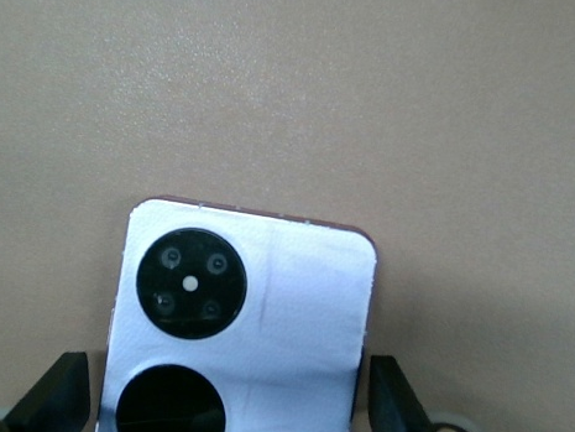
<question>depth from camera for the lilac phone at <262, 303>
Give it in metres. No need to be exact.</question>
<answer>0.14 metres</answer>
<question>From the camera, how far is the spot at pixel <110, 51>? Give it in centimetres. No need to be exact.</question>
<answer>16 centimetres</answer>
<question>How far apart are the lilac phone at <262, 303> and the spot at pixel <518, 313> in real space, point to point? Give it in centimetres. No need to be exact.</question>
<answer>8 centimetres</answer>
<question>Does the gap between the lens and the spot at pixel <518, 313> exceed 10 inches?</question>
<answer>No</answer>
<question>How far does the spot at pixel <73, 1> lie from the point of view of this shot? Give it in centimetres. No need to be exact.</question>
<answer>16 centimetres</answer>
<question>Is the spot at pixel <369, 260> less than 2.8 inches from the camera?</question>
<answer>No</answer>
